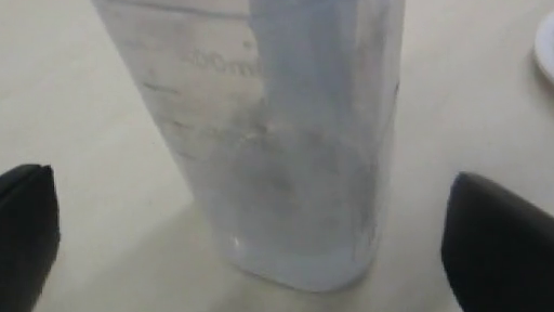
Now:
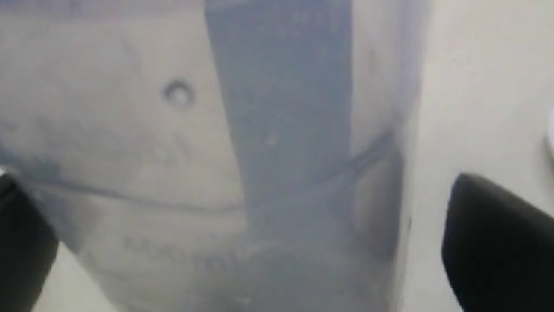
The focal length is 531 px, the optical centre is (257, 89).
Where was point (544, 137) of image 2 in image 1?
[531, 49]
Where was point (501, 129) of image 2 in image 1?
[494, 43]
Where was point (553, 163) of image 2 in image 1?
[538, 72]
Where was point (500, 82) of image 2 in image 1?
[497, 2]
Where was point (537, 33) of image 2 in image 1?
out of view
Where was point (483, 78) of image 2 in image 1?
out of view
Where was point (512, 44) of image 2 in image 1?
out of view
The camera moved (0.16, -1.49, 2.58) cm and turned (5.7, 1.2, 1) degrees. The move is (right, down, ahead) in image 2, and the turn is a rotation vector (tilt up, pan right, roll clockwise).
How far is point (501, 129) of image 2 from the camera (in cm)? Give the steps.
Match in image 1: (494, 43)
Lens distortion: small
Without the rotation = (494, 43) rotated by (-5.7, -1.2, -1) degrees = (479, 92)
Shift in y = 92 - 129 = -37 px
Pixels from centre = 92 - 89 = 3 px
Depth = (focal length * move down - pixels from centre * move ahead) / shift = (531 * (-1.49) - 3 * 2.58) / (-37) = (-791.19 - 7.74) / (-37) = -798.93 / (-37) = 21.6 cm
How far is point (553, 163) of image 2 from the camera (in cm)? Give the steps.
Match in image 1: (538, 72)
Lens distortion: small
Without the rotation = (538, 72) rotated by (-5.7, -1.2, -1) degrees = (524, 120)
Shift in y = 120 - 163 = -43 px
Pixels from centre = 120 - 89 = 31 px
Depth = (focal length * move down - pixels from centre * move ahead) / shift = (531 * (-1.49) - 31 * 2.58) / (-43) = (-791.19 - 79.98) / (-43) = -871.17 / (-43) = 20.3 cm
